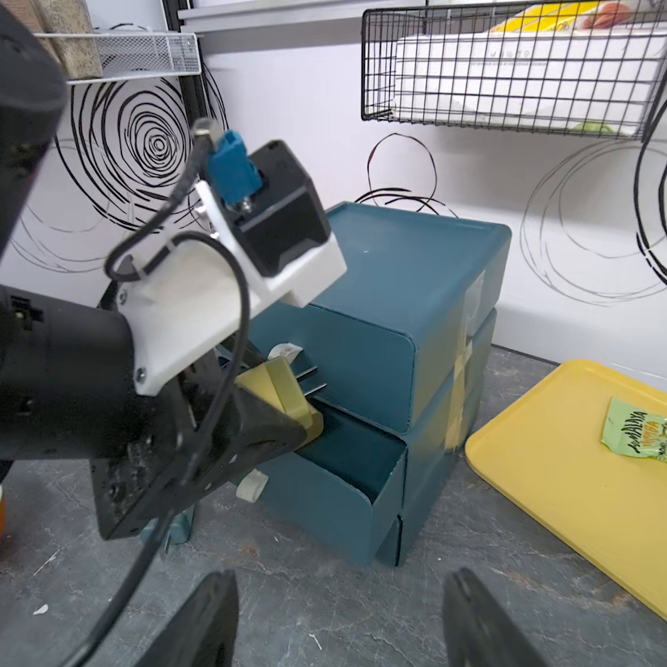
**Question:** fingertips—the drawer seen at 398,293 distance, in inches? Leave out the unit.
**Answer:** 7.9

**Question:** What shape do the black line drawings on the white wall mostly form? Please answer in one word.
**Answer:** Circles

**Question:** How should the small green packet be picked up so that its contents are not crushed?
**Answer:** Grip it gently.

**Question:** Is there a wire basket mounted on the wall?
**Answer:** Yes, a black wire basket is mounted on the wall.

